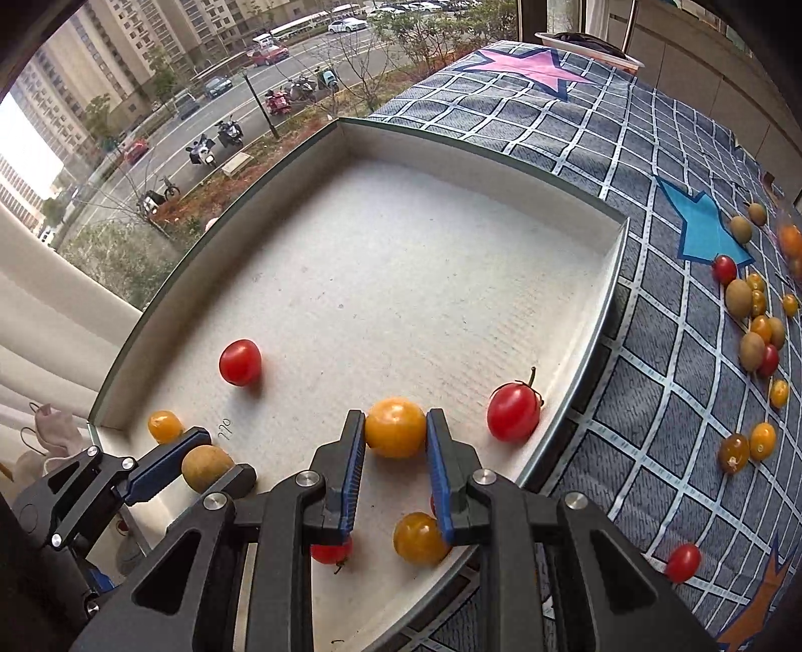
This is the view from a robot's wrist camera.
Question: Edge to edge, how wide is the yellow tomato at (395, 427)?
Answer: around 2.3 cm

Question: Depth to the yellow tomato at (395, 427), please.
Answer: around 10.8 cm

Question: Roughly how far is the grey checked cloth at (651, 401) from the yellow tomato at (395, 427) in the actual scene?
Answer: around 12.9 cm

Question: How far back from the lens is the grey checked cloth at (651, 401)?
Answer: around 11.2 cm

